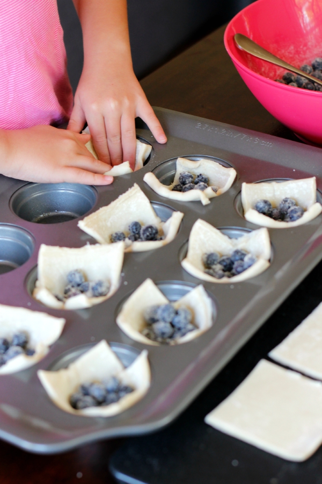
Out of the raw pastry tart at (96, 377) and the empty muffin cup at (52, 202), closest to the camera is the raw pastry tart.
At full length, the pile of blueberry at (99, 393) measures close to 4.2 cm.
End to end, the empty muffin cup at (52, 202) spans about 7.5 cm.
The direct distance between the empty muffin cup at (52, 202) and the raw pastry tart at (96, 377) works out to 21.9 cm.
